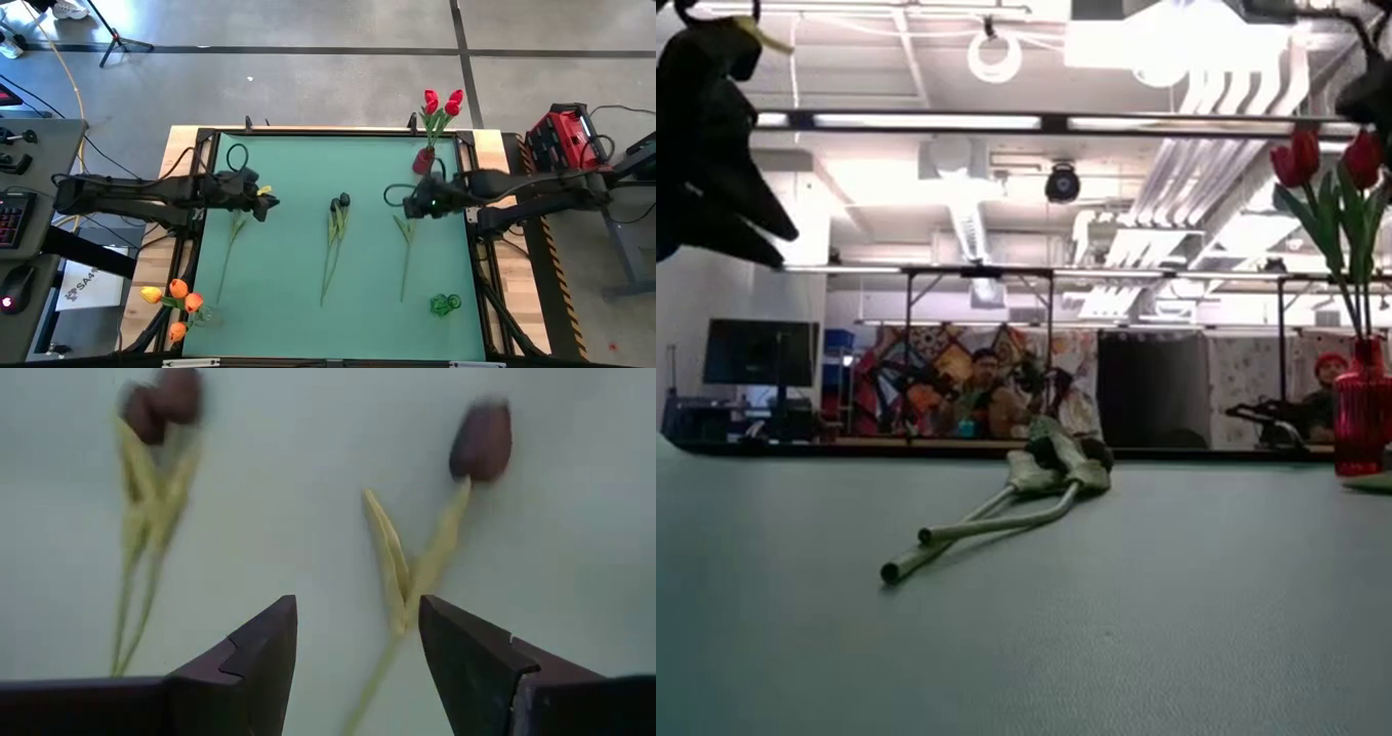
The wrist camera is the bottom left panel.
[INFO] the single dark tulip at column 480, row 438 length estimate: 4 cm
